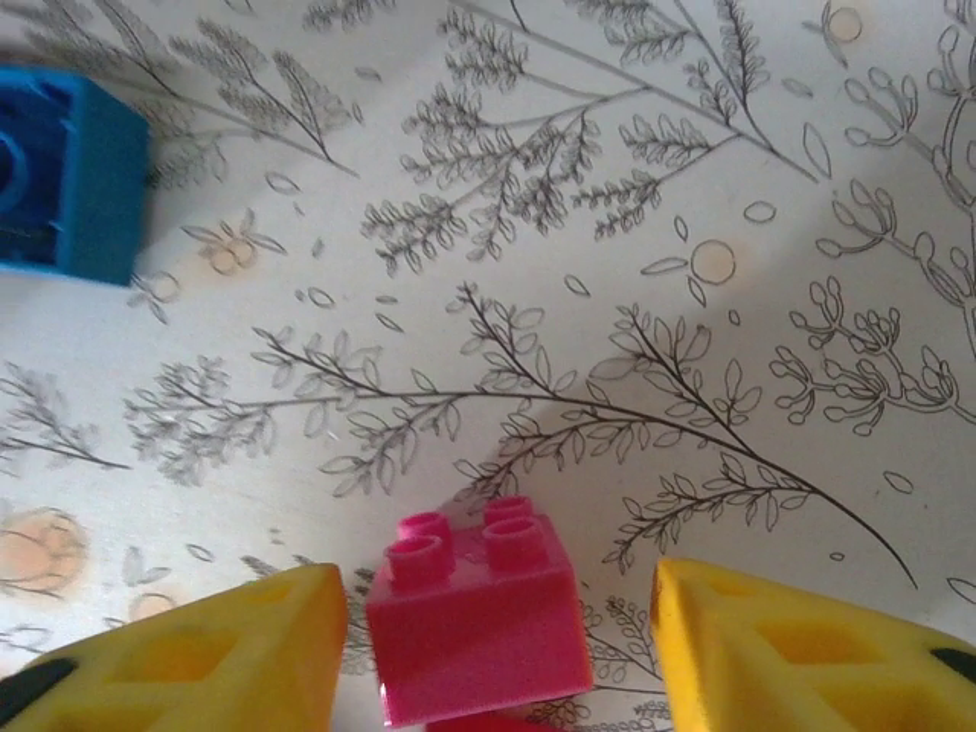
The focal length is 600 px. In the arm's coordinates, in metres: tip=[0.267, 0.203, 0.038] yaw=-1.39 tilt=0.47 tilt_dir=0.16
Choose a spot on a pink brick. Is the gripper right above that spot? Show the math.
Pink brick: pixel (481, 618)
Where the gripper would land: (500, 592)
Gap right in the picture ≈ -0.003 m
Gap up in the picture ≈ 0.000 m
Picture right, in the arm's axes = (cos(yaw), sin(yaw)) = (cos(-1.39), sin(-1.39)) = (0.180, -0.984)
Picture up, in the arm's axes = (-sin(yaw), cos(yaw)) = (0.984, 0.180)
Move = gap right * picture right + gap up * picture up = -0.003 * (0.180, -0.984) + 0.000 * (0.984, 0.180) = (-0.001, 0.003) m
New position = tip + move = (0.267, 0.203) + (-0.001, 0.003) = (0.266, 0.206) m
Length of the move = sqrt((-0.001)^2 + 0.003^2) = 0.003 m
Lined up (within 0.02 m)? 0.003 < 0.02, so yes
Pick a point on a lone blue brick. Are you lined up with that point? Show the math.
Lone blue brick: pixel (61, 176)
Where the gripper would land: (500, 592)
Gap right in the picture ≈ -0.072 m
Gap up in the picture ≈ 0.069 m
Picture right, in the arm's axes = (cos(yaw), sin(yaw)) = (cos(-1.39), sin(-1.39)) = (0.180, -0.984)
Picture up, in the arm's axes = (-sin(yaw), cos(yaw)) = (0.984, 0.180)
Move = gap right * picture right + gap up * picture up = -0.072 * (0.180, -0.984) + 0.069 * (0.984, 0.180) = (0.055, 0.083) m
New position = tip + move = (0.267, 0.203) + (0.055, 0.083) = (0.322, 0.286) m
Length of the move = sqrt(0.055^2 + 0.083^2) = 0.100 m
Lined up (within 0.02 m)? 0.100 >= 0.02, so no
